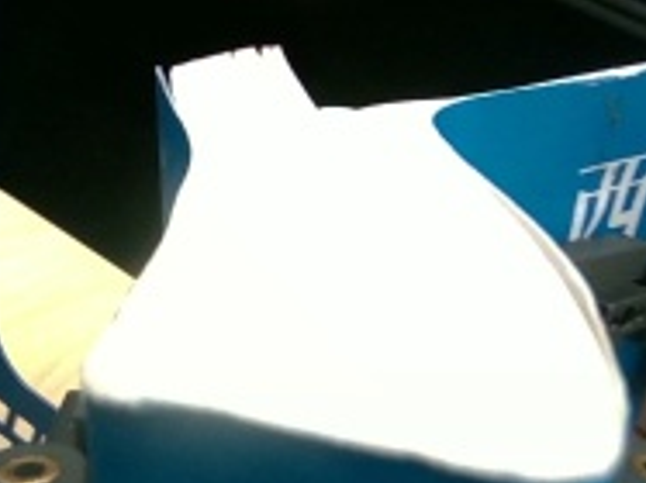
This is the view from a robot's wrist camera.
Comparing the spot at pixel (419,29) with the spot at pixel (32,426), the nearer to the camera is the spot at pixel (32,426).
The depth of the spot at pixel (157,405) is 0.059 m.
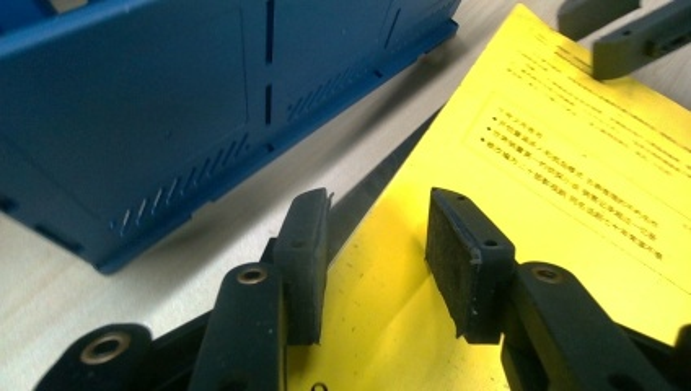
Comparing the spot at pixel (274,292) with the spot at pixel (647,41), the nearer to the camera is the spot at pixel (274,292).
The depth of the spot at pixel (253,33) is 0.107 m.
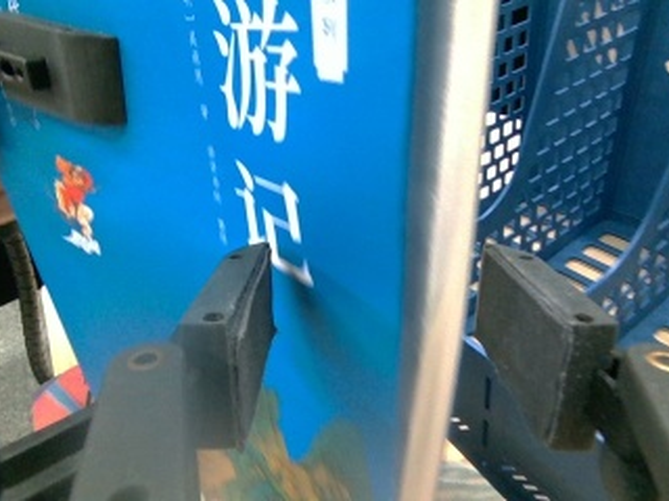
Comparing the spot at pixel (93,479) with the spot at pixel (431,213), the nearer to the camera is the spot at pixel (93,479).
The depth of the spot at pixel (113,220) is 0.157 m.
